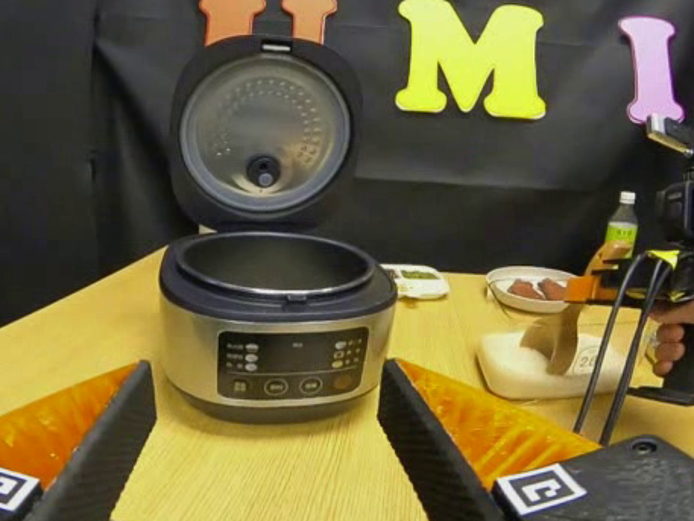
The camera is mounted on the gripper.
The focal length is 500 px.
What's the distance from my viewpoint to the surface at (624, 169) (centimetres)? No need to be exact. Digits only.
101

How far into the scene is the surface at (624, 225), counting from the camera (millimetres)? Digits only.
823

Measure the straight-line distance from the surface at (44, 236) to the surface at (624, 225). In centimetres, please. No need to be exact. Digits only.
123

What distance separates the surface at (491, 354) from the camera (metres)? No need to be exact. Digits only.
0.55

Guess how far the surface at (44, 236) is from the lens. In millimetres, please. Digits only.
956

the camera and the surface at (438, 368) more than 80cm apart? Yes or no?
no

